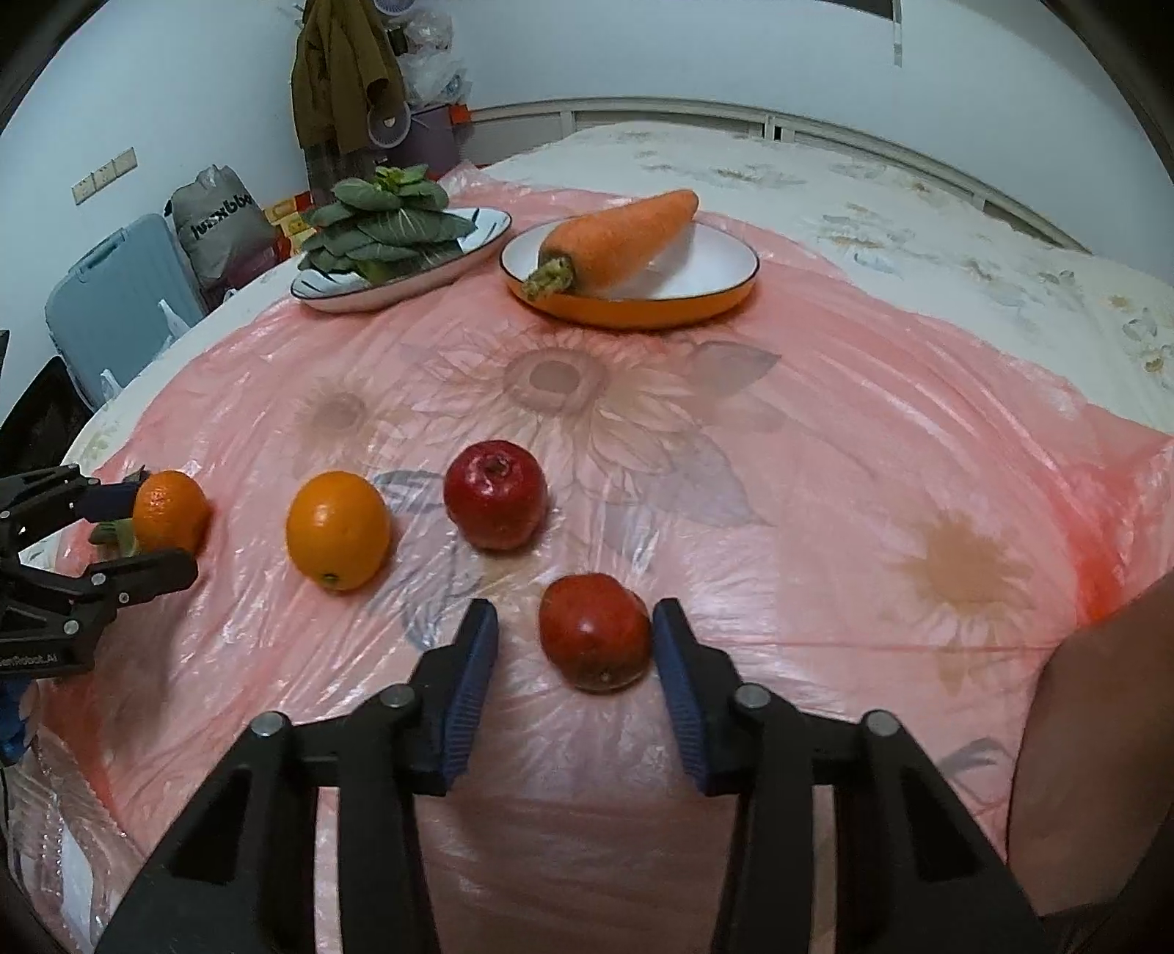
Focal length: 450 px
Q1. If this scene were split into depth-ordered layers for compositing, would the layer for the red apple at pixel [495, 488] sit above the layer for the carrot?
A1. Yes.

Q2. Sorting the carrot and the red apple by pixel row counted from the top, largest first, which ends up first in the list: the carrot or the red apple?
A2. The red apple.

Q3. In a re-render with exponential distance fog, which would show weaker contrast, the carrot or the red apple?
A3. The carrot.

